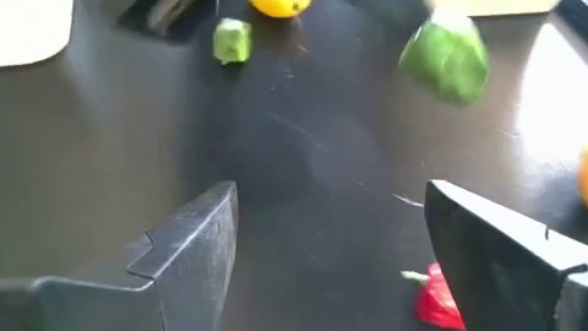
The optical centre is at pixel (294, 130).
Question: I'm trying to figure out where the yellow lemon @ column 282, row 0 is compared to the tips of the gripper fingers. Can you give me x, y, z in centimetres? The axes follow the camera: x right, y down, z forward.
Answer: -2.7, -12.2, 21.0

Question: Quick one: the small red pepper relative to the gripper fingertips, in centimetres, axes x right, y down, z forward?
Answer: 5.4, 6.6, 7.9

